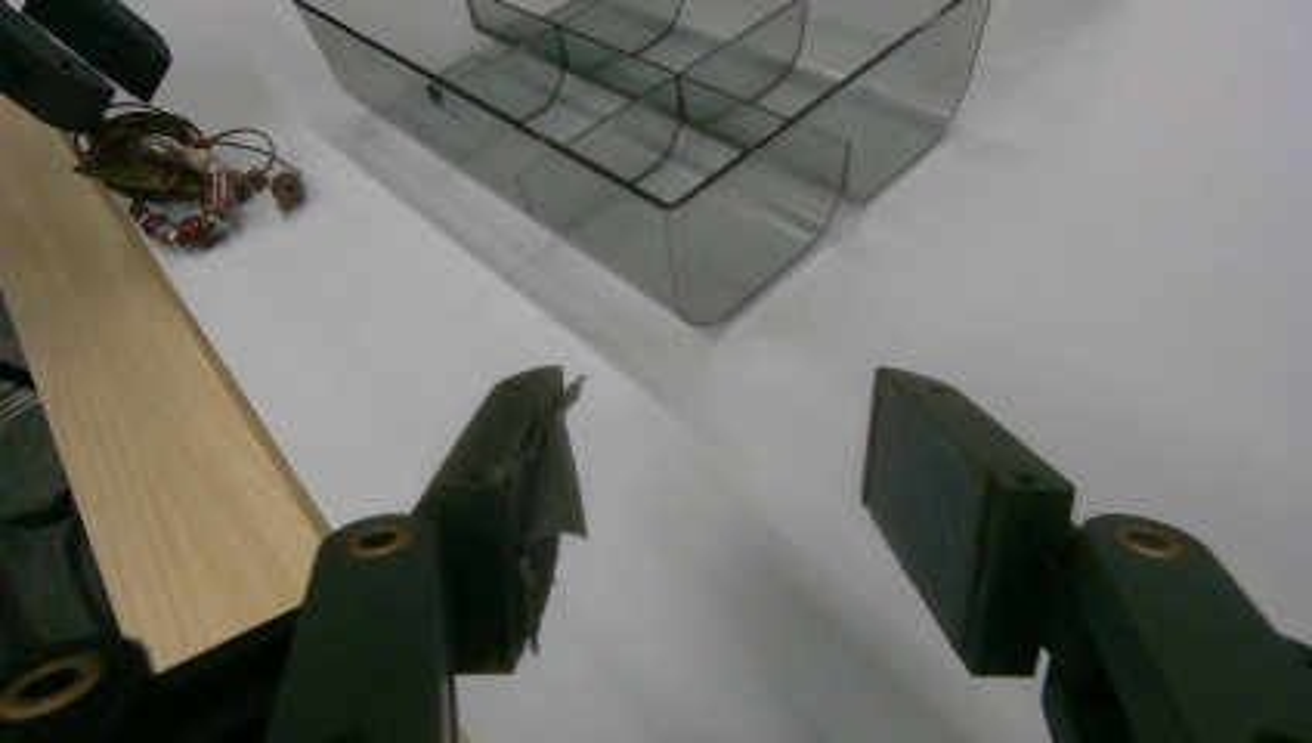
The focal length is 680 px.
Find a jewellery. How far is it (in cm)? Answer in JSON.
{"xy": [146, 156], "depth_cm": 23.1}
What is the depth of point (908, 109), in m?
0.180
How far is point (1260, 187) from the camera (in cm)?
18.0
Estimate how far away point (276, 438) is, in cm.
16.8
